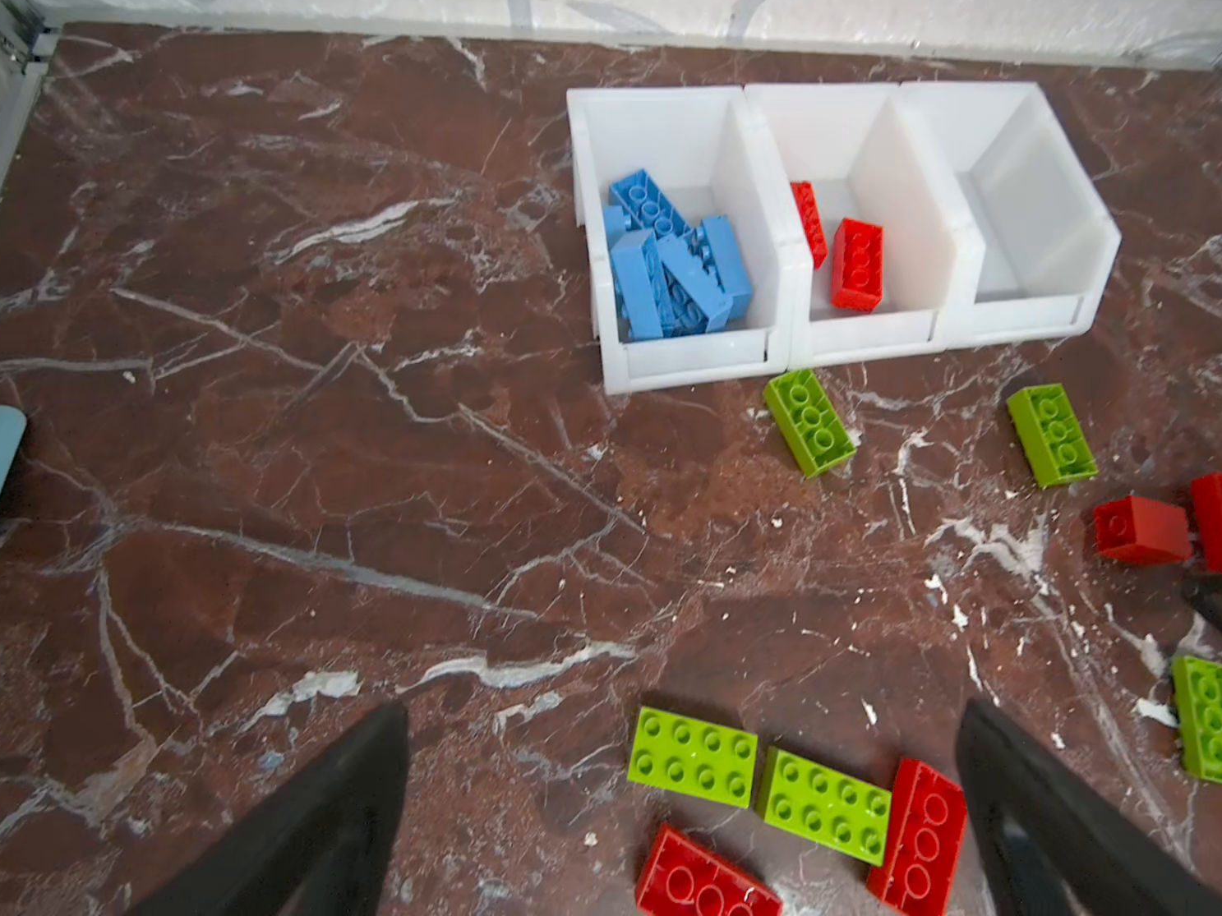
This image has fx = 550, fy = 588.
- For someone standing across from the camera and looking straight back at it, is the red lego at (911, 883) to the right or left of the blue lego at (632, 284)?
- left
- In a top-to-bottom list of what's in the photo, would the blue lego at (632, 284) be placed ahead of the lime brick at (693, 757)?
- yes
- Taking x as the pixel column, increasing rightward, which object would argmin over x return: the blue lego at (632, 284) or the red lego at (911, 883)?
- the blue lego
